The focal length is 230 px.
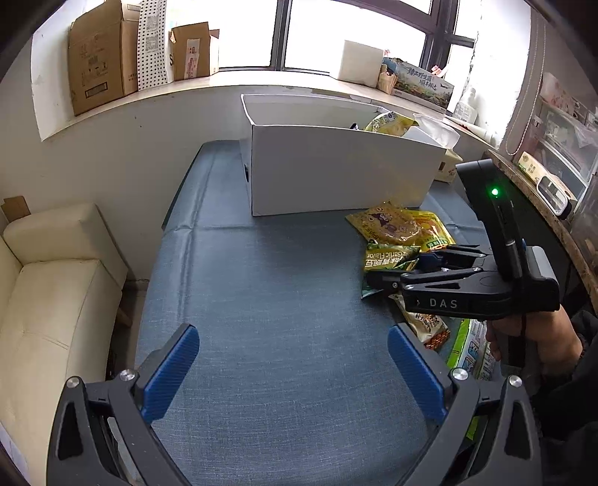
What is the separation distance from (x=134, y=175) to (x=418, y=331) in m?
0.67

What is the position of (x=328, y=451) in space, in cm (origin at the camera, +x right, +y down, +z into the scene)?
(2.6, 14.9, 13.0)

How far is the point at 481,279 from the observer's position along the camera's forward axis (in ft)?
0.41

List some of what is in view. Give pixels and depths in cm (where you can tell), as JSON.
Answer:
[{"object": "green packet", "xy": [467, 347], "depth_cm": 17.6}, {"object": "cream sofa", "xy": [49, 299]}, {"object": "shelf", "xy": [564, 233]}, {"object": "white box", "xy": [336, 175], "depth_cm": 26.6}, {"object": "yellow snack bag", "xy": [391, 123], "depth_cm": 29.4}]

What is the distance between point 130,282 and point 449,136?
1.18m

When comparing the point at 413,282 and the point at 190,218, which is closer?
the point at 413,282

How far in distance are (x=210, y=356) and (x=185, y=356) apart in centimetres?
9.3

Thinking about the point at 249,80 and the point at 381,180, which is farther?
the point at 249,80

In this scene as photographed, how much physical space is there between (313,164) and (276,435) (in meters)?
0.27

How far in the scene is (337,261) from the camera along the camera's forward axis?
253 millimetres

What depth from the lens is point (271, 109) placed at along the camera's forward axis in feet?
1.16

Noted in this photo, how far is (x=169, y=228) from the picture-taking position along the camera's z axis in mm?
261

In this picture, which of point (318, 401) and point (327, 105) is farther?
point (327, 105)

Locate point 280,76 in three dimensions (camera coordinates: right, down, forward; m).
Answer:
(-0.043, -0.546, 0.527)

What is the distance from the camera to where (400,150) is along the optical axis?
25.3 centimetres

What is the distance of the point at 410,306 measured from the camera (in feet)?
0.50

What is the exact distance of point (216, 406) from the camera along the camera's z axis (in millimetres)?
146

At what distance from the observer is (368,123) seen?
0.41 meters
